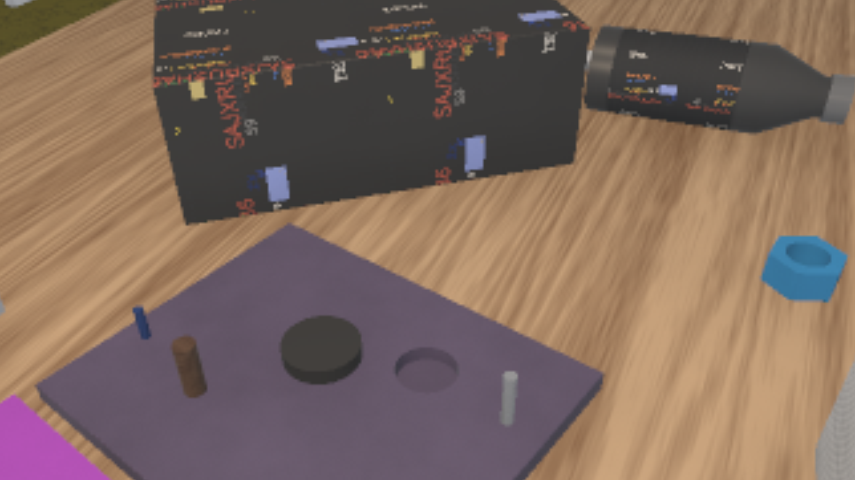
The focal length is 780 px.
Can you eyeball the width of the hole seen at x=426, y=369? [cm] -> 2.9
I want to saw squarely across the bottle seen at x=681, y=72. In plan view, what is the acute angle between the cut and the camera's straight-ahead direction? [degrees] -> 23
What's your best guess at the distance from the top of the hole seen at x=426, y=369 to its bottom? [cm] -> 0.8
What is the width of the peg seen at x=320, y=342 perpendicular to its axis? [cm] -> 3.7
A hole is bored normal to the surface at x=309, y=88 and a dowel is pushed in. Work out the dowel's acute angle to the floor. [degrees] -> 0
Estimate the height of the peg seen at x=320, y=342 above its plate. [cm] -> 0.8
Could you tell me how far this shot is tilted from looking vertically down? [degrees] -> 54
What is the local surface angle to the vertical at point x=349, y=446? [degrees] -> 90
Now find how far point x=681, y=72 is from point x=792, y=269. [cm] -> 17.4
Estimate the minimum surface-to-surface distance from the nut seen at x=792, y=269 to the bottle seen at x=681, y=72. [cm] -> 12.2
